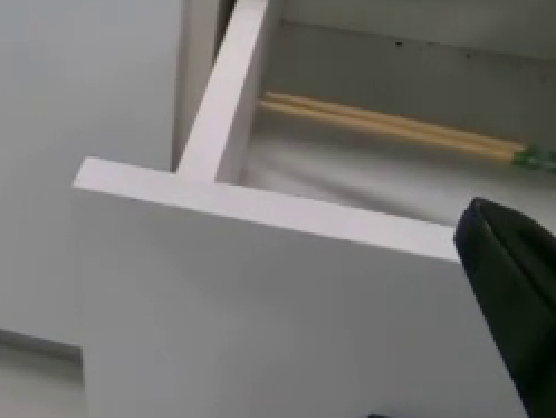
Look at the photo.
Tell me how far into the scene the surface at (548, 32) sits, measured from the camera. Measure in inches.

27.3 inches

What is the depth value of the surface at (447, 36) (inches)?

27.6 inches

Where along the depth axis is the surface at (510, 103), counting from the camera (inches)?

25.8 inches

